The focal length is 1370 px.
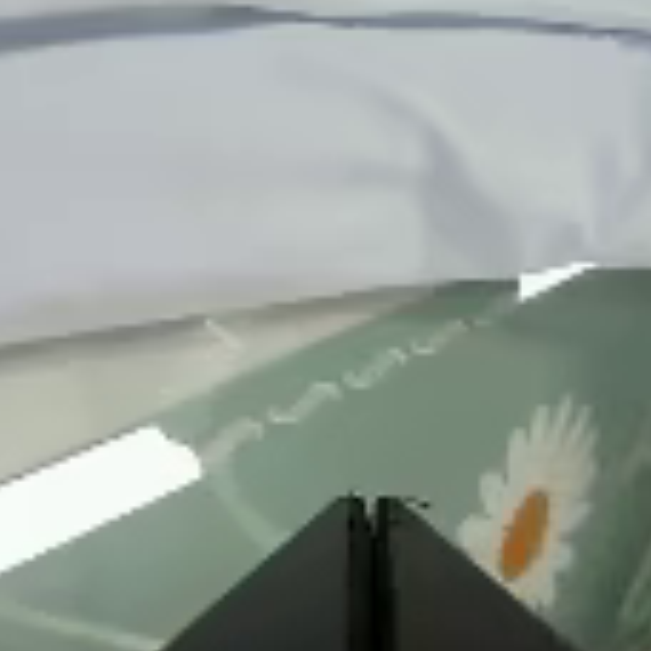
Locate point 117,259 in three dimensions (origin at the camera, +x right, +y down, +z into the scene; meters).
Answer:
(-0.047, -0.015, 0.314)

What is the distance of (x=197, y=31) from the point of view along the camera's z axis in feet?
1.032

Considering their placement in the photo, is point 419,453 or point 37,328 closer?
point 37,328

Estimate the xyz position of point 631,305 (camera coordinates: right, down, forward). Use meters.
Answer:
(0.128, -0.008, 0.570)

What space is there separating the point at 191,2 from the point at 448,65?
4.42 inches

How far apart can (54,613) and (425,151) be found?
167 mm

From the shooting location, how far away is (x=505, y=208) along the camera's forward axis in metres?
0.443

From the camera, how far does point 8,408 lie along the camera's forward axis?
30.2 cm

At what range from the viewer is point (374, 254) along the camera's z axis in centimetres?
39.6

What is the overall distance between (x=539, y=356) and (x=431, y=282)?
99 mm

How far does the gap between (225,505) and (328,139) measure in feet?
0.338

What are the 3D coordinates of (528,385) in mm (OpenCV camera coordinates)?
(76, 22, 509)

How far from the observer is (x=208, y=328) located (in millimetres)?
349

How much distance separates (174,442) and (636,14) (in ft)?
0.776

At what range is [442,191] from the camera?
41.5 cm

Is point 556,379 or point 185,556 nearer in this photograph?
point 185,556

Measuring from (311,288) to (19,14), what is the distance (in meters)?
0.129

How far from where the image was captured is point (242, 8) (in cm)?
32.4

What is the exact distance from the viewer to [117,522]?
342mm

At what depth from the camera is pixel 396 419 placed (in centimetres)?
43.8

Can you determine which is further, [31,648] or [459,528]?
[459,528]
